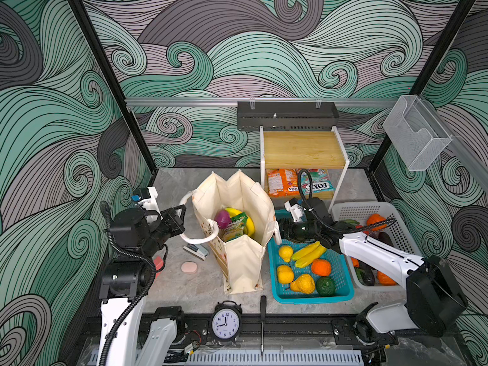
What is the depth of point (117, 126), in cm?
95.8
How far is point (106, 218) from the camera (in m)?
0.448
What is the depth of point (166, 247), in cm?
58.0
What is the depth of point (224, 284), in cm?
84.7
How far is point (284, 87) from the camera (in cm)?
93.7
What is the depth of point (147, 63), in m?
0.867
